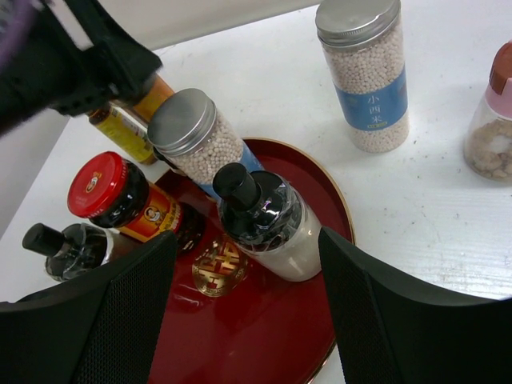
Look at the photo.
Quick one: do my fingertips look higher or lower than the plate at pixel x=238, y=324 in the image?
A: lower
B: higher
B
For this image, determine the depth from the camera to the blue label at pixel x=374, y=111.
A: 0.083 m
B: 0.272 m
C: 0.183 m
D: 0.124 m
B
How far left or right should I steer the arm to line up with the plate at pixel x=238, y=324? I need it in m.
0.013 m left.
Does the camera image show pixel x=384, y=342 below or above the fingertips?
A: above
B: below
B
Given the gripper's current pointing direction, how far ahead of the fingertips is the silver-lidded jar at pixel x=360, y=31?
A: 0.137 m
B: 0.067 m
A
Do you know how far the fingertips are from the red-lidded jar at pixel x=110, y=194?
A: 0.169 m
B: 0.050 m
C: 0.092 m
A
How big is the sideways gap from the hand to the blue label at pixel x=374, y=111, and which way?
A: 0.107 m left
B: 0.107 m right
B
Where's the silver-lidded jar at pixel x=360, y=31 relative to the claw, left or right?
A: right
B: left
A
